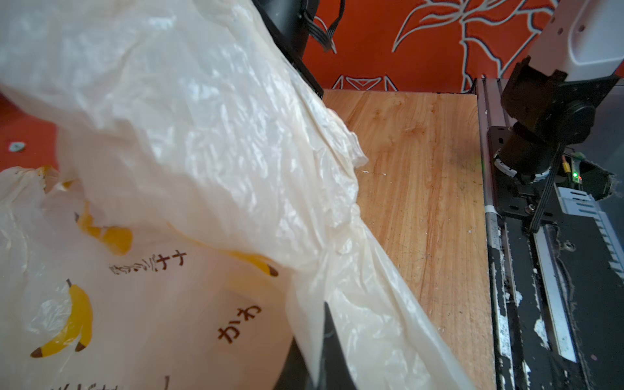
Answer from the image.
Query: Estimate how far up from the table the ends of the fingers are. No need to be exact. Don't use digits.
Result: seven inches
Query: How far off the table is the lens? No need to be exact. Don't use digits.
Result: eleven inches
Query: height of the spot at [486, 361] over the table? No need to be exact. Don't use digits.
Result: zero inches
